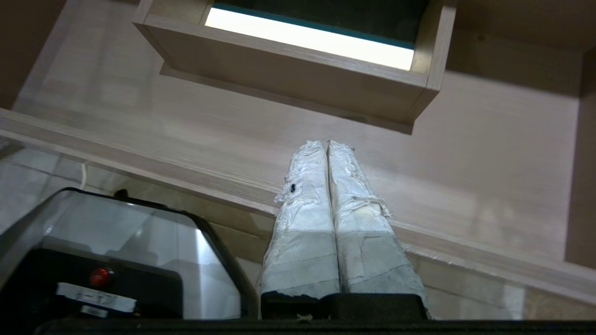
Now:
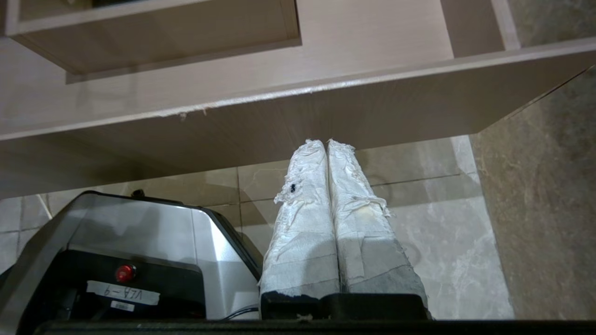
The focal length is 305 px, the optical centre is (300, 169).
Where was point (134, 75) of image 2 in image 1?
[228, 91]
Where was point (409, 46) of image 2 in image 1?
[526, 184]
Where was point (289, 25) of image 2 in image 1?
[411, 114]
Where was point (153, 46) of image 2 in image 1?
[261, 78]
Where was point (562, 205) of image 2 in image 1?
out of view
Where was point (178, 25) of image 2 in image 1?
[299, 73]
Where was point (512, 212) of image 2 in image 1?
out of view
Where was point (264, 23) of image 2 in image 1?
[387, 103]
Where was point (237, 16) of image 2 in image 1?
[364, 89]
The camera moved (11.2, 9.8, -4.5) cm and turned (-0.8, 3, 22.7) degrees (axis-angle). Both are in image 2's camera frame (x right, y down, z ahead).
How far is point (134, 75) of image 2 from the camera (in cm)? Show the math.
Same point in image 1: (228, 91)
Lens distortion: small
With the camera's turn undone = (228, 91) rotated by (0.8, -3, -22.7) degrees = (185, 123)
Shift in x = 185 - 134 = 51 px
Pixels from centre = 185 - 300 = -115 px
Depth = (focal length × move right - pixels from centre × move ahead) / shift = (305 × 11.2 - (-115) × (-4.5)) / 51 = (3416 - 517.5) / 51 = 2898.5 / 51 = 56.8 cm
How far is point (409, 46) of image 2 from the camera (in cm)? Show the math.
Same point in image 1: (526, 184)
Lens distortion: small
With the camera's turn undone = (526, 184) rotated by (0.8, -3, -22.7) degrees = (491, 97)
Shift in x = 491 - 409 = 82 px
Pixels from centre = 491 - 300 = 191 px
Depth = (focal length × move right - pixels from centre × move ahead) / shift = (305 × 11.2 - 191 × (-4.5)) / 82 = (3416 - (-859.5)) / 82 = 4275.5 / 82 = 52.1 cm
